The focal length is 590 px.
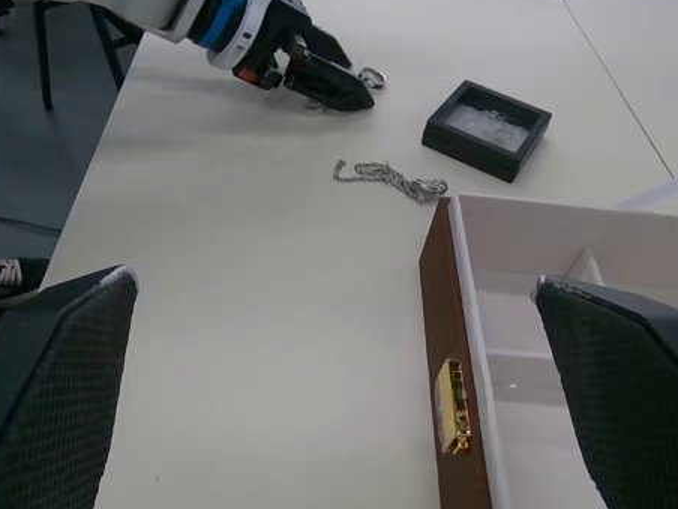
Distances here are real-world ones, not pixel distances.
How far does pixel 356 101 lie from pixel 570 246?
0.616 ft

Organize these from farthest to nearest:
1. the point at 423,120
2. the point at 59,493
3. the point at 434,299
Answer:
the point at 423,120
the point at 434,299
the point at 59,493

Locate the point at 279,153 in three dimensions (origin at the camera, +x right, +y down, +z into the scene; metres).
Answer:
(-0.041, -0.068, 0.399)

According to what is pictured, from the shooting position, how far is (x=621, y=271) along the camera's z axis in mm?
335

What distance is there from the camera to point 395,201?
38.4cm

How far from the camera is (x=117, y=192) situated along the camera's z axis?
352 mm

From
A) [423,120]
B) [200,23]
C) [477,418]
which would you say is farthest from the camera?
[423,120]

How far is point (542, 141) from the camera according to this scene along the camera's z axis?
0.45 m

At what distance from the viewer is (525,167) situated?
42.4cm

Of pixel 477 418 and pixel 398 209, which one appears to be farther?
pixel 398 209

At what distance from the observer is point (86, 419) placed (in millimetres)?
76

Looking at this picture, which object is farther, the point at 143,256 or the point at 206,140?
the point at 206,140

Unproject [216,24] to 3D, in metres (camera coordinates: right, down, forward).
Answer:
(-0.080, -0.149, 0.374)

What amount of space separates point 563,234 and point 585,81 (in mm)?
250

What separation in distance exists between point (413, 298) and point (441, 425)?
8.8 centimetres

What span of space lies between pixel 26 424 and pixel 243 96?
403 mm

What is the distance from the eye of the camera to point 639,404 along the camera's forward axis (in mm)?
78

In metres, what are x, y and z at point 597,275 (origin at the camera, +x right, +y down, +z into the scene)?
(0.136, 0.011, 0.320)

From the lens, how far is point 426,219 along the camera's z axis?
1.235 ft

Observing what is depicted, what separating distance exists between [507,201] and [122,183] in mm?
228

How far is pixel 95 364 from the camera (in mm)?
80

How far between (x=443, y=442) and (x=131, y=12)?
0.994ft

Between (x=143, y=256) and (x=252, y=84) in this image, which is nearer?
(x=143, y=256)
